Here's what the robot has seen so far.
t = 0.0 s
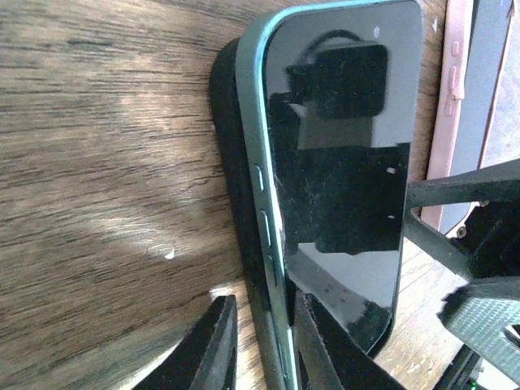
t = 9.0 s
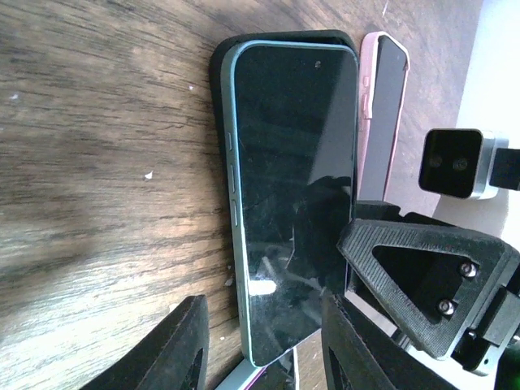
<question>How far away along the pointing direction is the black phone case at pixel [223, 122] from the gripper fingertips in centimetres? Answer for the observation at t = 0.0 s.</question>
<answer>Counting only the direction the gripper points, the black phone case at pixel [223, 122] is ahead of the jaw tips by 1.0 cm.</answer>
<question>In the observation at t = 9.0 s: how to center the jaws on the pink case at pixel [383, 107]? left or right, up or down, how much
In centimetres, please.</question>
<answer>To point right at the pink case at pixel [383, 107], I need to shift 9.2 cm right and 3.2 cm up.</answer>
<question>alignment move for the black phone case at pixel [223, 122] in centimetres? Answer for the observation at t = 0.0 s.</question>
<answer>To face the black phone case at pixel [223, 122] head-on, the hand should translate 1.1 cm left and 5.5 cm up.</answer>
